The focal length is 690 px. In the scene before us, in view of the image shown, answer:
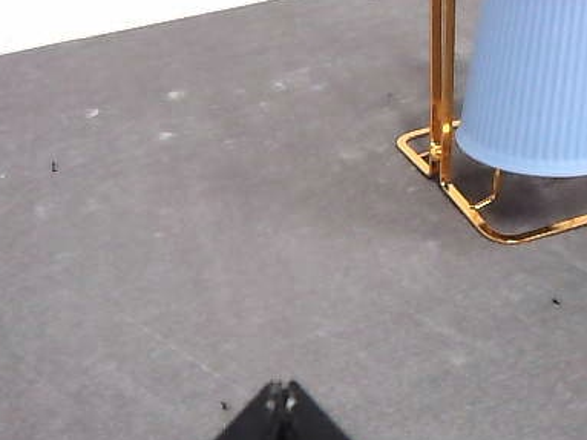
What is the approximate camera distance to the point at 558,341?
10.93 inches

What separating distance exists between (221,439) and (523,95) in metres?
0.232

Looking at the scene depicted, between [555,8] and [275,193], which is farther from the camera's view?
[275,193]

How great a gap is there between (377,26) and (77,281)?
378 mm

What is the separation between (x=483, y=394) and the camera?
259mm

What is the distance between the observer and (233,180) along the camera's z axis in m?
0.420

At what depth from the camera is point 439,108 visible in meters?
0.369

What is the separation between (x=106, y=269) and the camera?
357 mm

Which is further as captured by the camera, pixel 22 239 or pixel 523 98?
pixel 22 239

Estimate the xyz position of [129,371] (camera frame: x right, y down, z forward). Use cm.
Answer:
(-7.0, 6.5, 29.2)

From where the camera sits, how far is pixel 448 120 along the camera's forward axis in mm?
370

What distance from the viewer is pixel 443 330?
29.0 cm

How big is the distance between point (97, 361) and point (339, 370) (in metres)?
0.107

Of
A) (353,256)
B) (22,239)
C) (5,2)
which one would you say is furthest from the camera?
(5,2)

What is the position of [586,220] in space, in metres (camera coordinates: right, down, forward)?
(0.142, 0.000, 0.342)

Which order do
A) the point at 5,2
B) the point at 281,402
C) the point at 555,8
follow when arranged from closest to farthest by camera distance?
the point at 281,402
the point at 555,8
the point at 5,2

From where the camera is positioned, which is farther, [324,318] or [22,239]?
[22,239]

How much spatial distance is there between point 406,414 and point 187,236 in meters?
0.167

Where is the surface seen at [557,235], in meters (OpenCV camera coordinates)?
(0.126, 0.008, 0.336)

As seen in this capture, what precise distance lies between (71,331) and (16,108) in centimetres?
30.2

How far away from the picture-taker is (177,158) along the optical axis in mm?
452

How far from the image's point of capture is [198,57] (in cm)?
60.8

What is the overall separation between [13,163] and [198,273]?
20.3cm
